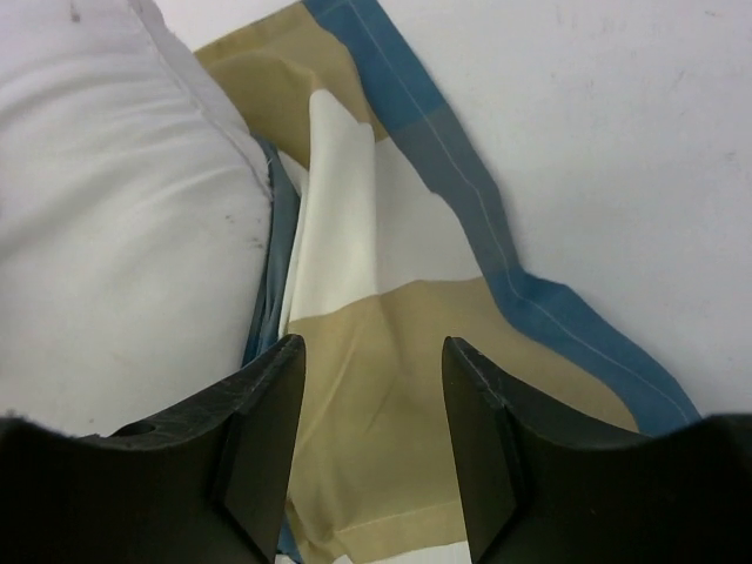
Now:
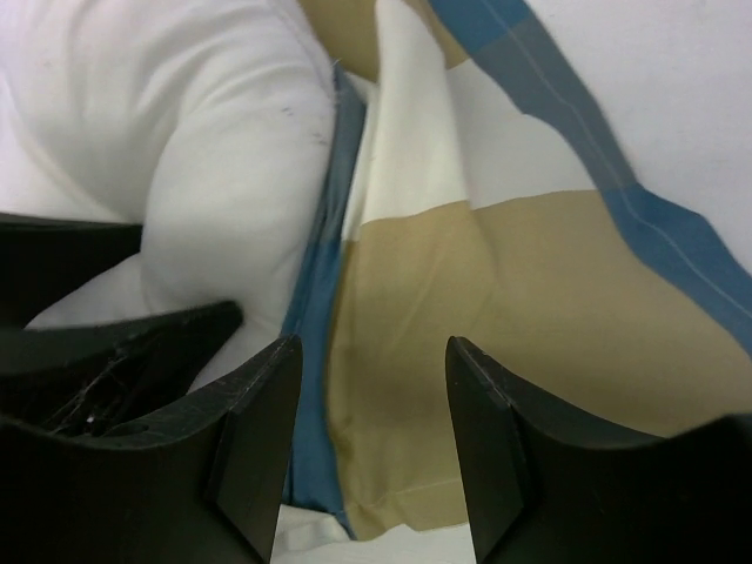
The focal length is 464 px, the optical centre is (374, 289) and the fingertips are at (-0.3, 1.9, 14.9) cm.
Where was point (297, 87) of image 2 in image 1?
[236, 191]
